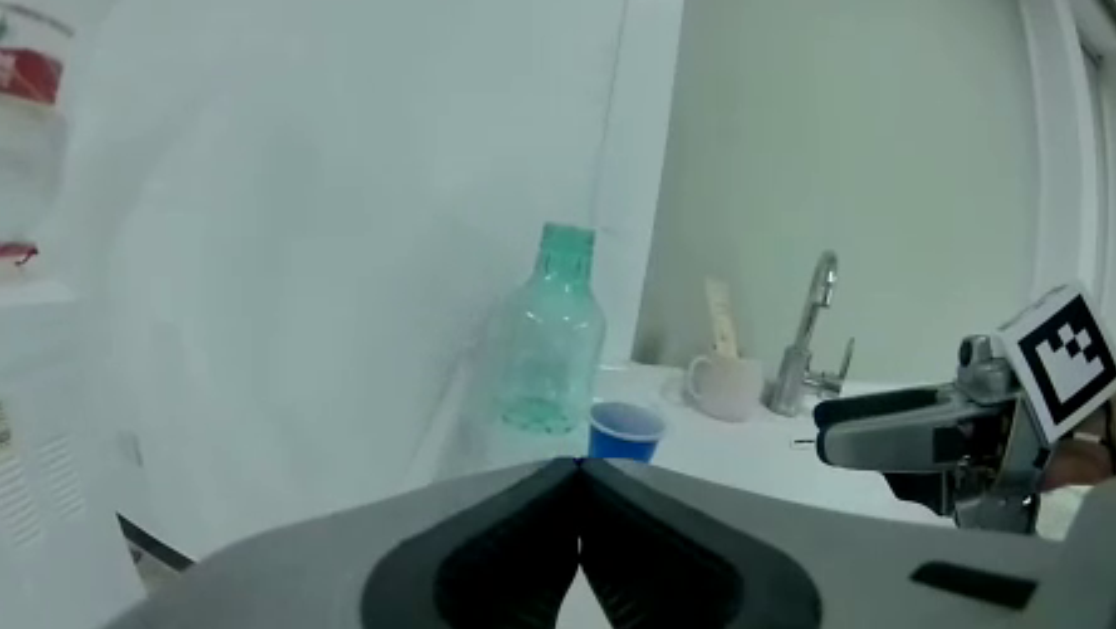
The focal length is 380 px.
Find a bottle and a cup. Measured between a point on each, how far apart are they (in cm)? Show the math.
Bottle: pixel (554, 333), depth ~ 42.4 cm
Cup: pixel (629, 434), depth ~ 30.3 cm
Gap in the image plane ~ 9.7 cm
Depth gap = 42.4 - 30.3 = 12.1 cm
Total distance = sqrt(gap in the image plane**2 + depth gap**2) = sqrt(9.7**2 + 12.1**2) = 15.5 cm
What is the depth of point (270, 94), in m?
0.521
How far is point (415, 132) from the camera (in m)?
0.540
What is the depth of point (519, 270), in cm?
56.0
